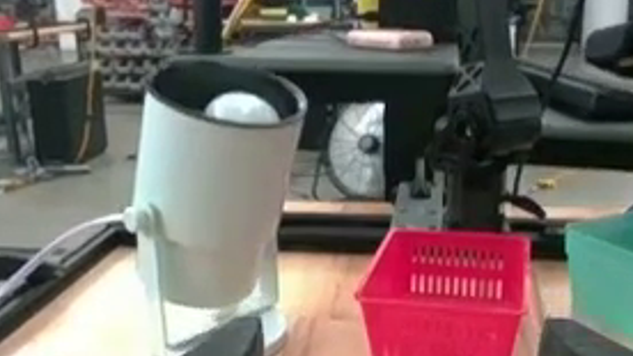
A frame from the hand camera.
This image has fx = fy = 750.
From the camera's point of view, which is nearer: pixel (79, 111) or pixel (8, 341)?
pixel (8, 341)
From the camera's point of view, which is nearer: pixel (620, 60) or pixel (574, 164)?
pixel (620, 60)
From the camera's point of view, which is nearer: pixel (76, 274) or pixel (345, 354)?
pixel (345, 354)
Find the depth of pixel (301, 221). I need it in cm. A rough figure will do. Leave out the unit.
79
